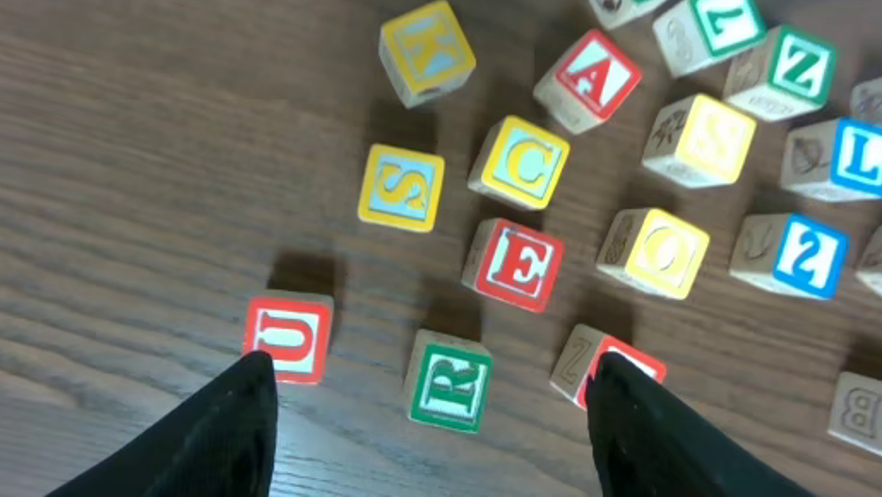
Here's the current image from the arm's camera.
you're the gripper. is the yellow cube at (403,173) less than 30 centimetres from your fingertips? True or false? true
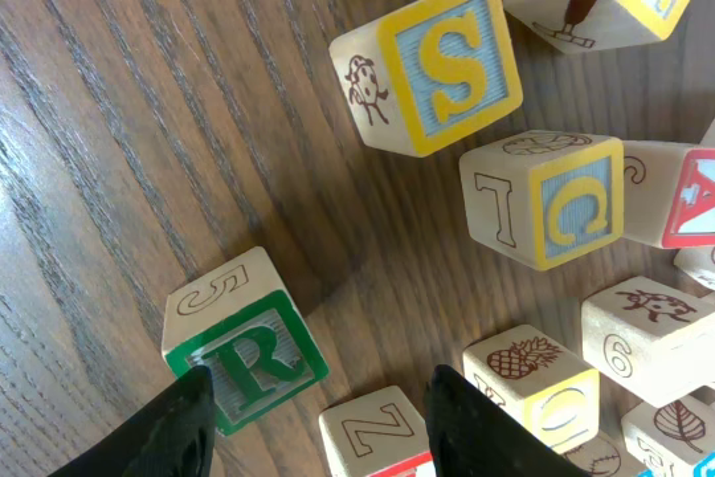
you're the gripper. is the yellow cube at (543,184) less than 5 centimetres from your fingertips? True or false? false
